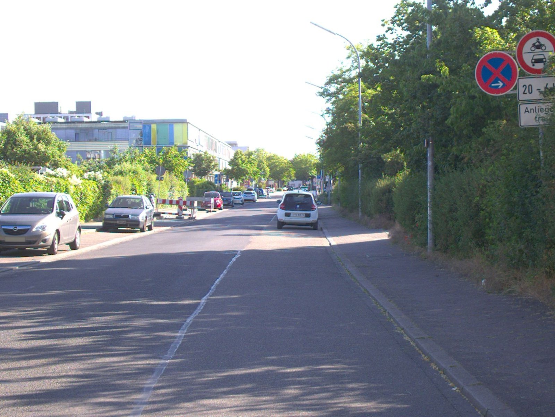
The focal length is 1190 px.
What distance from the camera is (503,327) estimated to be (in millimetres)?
12413

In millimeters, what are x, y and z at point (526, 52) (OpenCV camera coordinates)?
(3344, -2080, 16030)

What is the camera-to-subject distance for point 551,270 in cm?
1550

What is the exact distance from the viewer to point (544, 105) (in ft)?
52.5

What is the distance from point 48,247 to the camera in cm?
2999

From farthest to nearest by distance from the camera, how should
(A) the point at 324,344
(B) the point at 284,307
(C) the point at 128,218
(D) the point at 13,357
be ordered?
1. (C) the point at 128,218
2. (B) the point at 284,307
3. (A) the point at 324,344
4. (D) the point at 13,357

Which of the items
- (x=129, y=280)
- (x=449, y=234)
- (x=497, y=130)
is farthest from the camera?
(x=449, y=234)

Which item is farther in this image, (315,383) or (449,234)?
(449,234)

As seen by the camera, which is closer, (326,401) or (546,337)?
(326,401)

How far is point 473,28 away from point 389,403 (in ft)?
53.1

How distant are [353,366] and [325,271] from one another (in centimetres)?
1069

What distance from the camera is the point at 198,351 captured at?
11139 millimetres

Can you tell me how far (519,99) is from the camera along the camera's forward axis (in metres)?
18.8

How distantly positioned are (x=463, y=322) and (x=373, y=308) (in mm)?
2037

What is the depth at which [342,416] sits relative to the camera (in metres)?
8.05

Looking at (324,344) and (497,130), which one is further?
(497,130)

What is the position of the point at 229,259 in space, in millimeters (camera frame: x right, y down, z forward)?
(-999, 1038, 24506)

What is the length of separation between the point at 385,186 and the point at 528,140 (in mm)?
25828

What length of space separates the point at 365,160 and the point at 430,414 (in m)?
54.1

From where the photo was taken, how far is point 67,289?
17.8 metres

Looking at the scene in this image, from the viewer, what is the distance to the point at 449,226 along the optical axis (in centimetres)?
2406

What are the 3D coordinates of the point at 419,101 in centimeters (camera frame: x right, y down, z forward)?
(315, -235, 2640)

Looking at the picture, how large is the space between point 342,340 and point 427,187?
16.6 m
